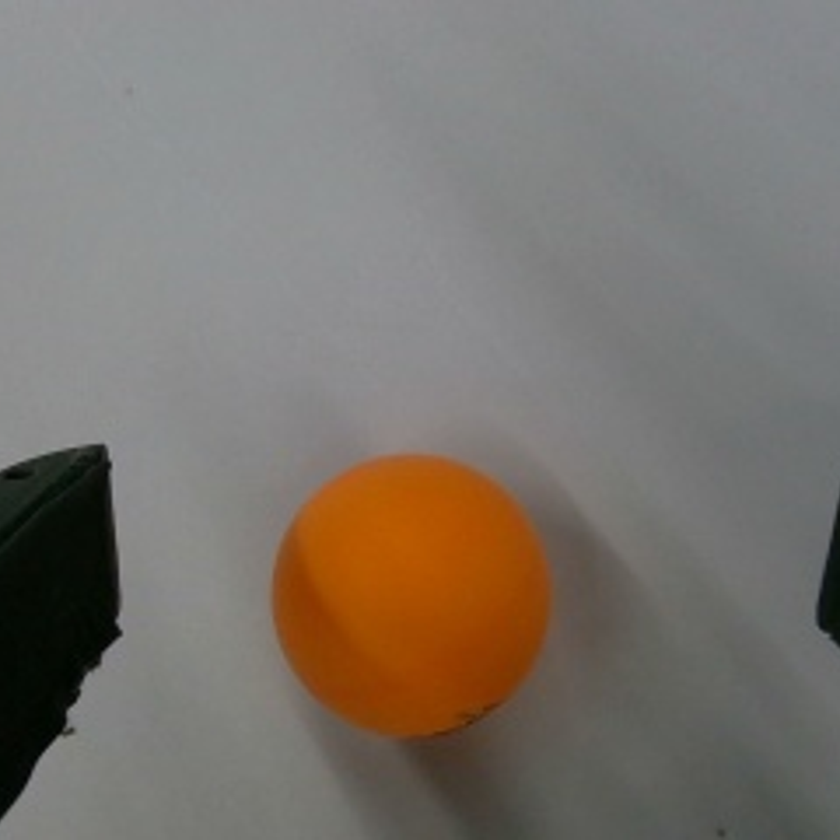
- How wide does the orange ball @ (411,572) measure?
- roughly 39 millimetres
